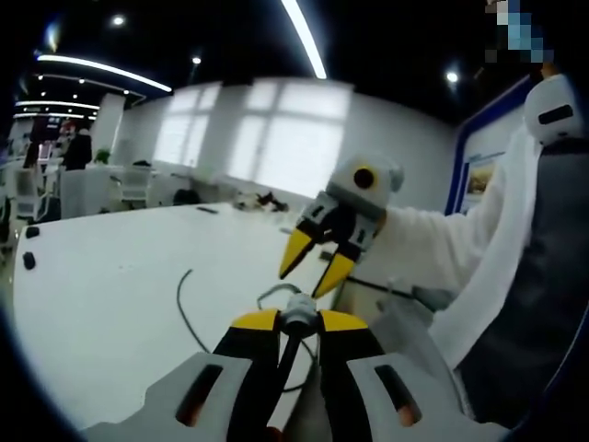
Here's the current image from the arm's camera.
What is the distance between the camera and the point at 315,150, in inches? 95.5 in
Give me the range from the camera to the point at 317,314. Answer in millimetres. 104 mm
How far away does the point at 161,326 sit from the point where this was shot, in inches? 12.3 in
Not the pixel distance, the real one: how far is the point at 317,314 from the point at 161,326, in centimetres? 41.8 cm
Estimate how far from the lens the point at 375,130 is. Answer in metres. 2.179 m
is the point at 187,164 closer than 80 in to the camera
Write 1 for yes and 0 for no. 0
